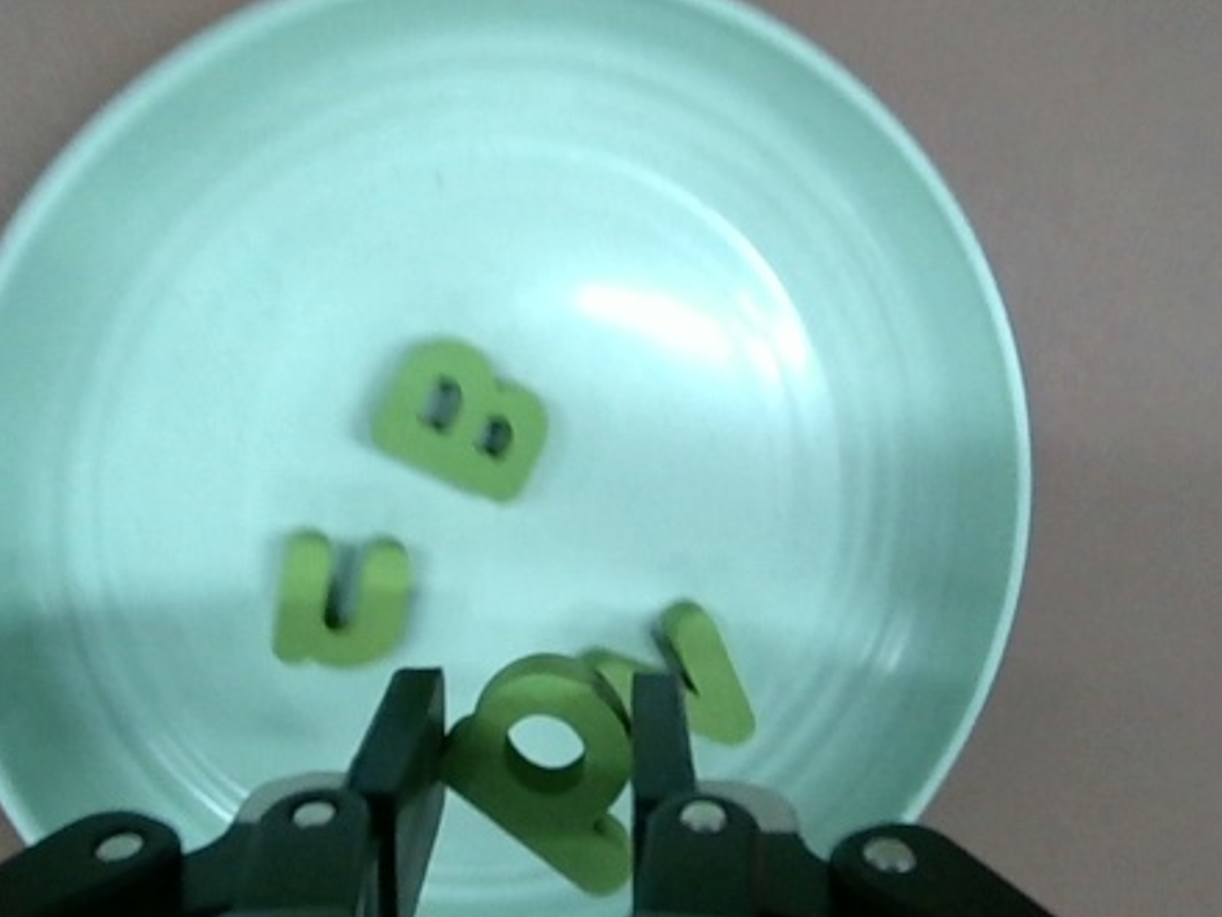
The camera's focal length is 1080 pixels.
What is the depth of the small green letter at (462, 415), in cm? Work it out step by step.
True size: about 2.9 cm
Endpoints: (395, 382), (537, 453)
Size in the image = sqrt((537 - 395)^2 + (453 - 382)^2) = 159 px
Distance from the camera = focal length * true size / size in the image = 1080 * 2.9 / 159 = 19.7 cm
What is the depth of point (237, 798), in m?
0.198
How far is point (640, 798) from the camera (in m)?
0.127
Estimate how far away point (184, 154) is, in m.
0.180
